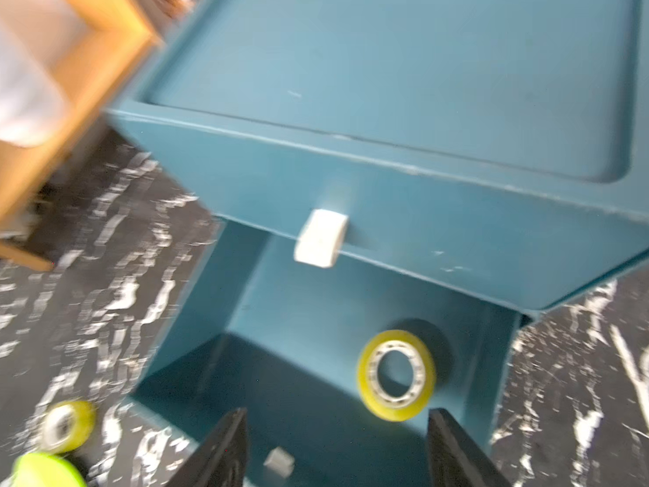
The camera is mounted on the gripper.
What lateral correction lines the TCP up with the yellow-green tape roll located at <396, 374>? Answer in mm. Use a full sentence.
The arm's lateral step to align the jaws with the yellow-green tape roll located at <396, 374> is 38 mm right.
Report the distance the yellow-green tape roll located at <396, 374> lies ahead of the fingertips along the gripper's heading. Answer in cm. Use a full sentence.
To be level with the yellow-green tape roll located at <396, 374>, the gripper must still advance 8.0 cm.
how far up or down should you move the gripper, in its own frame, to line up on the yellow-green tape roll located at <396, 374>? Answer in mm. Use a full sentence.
The TCP, moving up or down in gripper coordinates to center on the yellow-green tape roll located at <396, 374>, needs to go 64 mm down.
